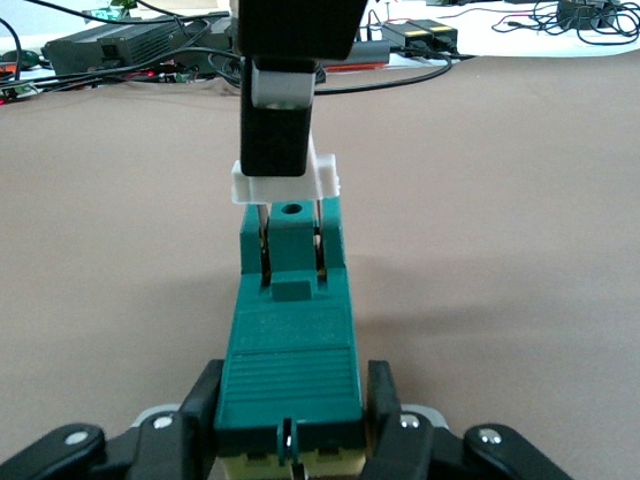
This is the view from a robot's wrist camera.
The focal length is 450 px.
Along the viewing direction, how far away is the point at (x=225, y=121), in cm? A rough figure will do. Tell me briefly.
Somewhere near 44 centimetres.
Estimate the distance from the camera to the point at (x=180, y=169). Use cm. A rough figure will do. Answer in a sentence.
That's 35 centimetres.
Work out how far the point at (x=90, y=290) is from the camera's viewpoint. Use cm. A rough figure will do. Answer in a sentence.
It's 23 centimetres away.
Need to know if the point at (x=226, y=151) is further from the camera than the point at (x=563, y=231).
yes
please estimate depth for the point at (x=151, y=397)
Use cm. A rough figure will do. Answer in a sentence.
Its depth is about 17 centimetres.
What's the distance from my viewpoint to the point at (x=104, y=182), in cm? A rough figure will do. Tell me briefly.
Depth: 35 centimetres.
